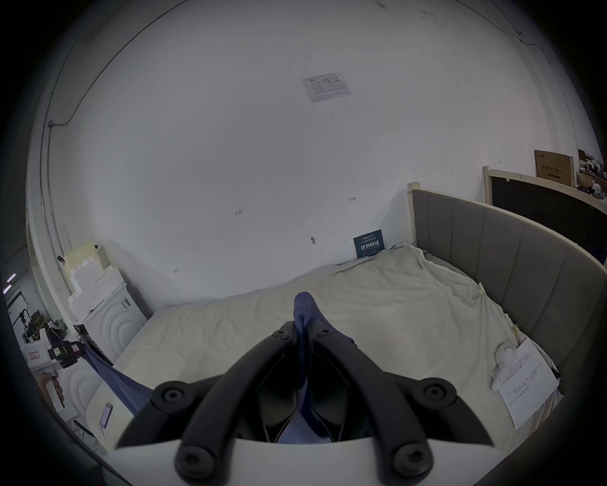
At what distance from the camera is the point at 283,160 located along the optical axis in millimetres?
860

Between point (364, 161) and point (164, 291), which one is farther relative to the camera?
point (164, 291)

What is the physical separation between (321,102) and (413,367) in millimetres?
1163

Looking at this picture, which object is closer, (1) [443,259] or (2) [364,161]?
(1) [443,259]

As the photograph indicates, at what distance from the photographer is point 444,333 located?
1.251 ft

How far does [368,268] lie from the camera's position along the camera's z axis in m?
0.873

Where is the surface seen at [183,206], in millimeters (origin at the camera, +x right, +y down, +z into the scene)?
(-733, -224, 919)

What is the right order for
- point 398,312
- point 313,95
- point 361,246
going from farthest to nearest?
point 361,246, point 313,95, point 398,312

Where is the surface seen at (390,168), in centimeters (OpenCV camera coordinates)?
(48.3, -41.8, 87.5)

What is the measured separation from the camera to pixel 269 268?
3.481ft

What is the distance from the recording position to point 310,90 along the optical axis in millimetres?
722

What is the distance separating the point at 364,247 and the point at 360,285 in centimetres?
32.3

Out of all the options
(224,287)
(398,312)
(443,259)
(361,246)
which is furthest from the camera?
(224,287)

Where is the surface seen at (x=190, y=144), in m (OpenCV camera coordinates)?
(-0.647, -0.564, 0.796)

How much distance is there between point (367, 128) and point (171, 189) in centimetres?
118.9

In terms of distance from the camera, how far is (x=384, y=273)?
2.571 feet

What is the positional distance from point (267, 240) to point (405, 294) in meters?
0.751

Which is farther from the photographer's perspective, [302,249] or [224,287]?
[224,287]

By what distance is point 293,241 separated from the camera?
1011 mm

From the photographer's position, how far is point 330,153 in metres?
0.852

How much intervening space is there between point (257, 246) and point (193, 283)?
58.4 centimetres

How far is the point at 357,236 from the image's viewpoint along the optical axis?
100.8 centimetres

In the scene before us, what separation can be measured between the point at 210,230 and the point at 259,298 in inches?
19.34
